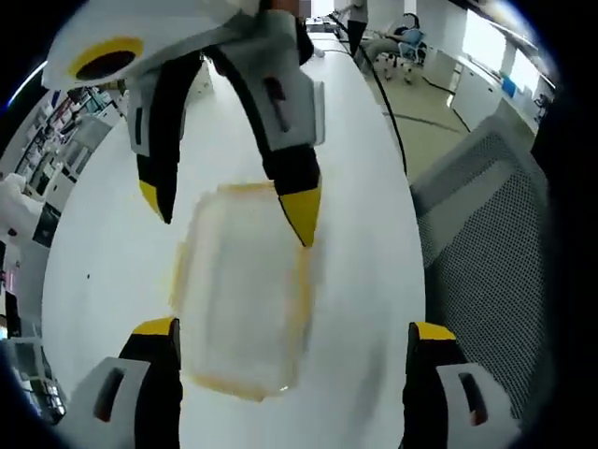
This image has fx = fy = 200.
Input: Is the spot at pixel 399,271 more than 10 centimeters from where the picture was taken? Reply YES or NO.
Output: YES.
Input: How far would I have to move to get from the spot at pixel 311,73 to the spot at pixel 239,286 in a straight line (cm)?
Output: 58.9
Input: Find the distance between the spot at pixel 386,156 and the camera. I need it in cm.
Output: 27.6
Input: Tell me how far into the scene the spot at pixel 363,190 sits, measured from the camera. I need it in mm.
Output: 251
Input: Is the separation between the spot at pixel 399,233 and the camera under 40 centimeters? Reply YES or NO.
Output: YES.
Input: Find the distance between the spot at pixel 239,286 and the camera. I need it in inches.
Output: 8.4
